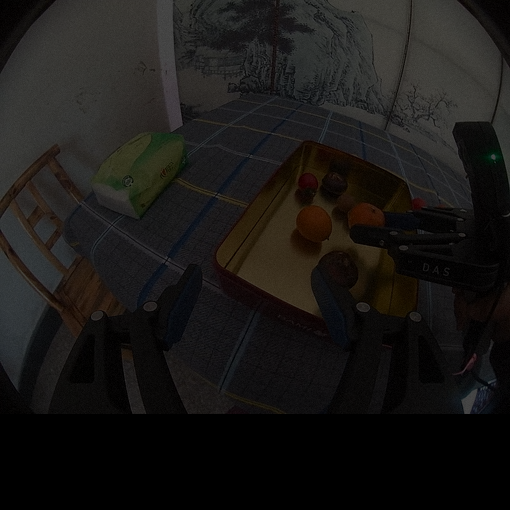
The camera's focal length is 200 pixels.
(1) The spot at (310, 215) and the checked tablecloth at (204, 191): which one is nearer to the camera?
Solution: the spot at (310, 215)
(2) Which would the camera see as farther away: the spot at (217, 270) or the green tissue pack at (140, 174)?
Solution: the green tissue pack at (140, 174)
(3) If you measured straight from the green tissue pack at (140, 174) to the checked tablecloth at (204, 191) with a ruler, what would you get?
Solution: roughly 9.0 cm
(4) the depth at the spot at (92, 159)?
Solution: roughly 59.5 cm
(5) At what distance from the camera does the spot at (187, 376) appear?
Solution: roughly 44.7 cm
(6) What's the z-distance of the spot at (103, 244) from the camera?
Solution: roughly 18.7 cm
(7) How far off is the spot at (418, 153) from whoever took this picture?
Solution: roughly 45.3 cm
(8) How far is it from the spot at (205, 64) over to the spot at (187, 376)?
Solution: roughly 122.0 cm
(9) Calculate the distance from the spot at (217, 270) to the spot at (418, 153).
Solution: roughly 69.0 cm
